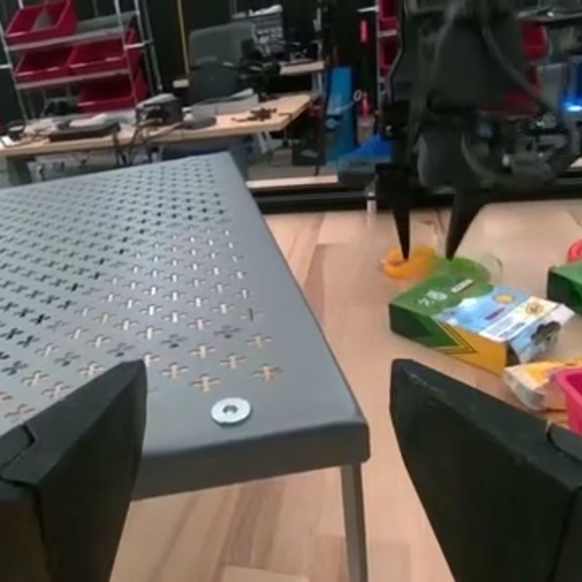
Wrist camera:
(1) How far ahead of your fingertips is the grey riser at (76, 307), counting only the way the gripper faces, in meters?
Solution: Moving straight along its axis, the tool tip reaches the level of the grey riser at (76, 307) after 0.078 meters.
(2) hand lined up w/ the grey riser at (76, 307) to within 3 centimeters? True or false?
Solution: false
